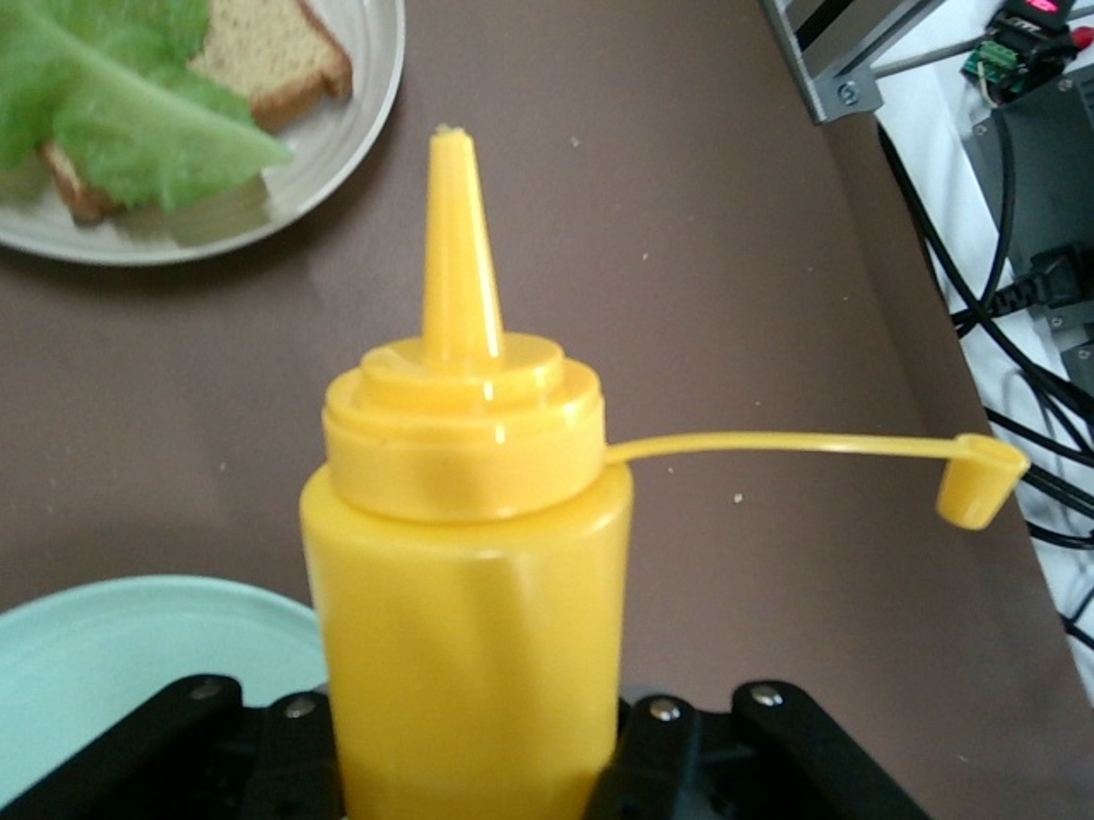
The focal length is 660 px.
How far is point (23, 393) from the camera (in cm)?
23.8
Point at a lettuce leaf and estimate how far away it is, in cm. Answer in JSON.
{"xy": [96, 81], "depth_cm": 21.3}
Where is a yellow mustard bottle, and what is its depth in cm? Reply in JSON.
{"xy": [465, 511], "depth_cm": 7.7}
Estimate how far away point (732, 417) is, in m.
0.31
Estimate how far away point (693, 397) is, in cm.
30.2
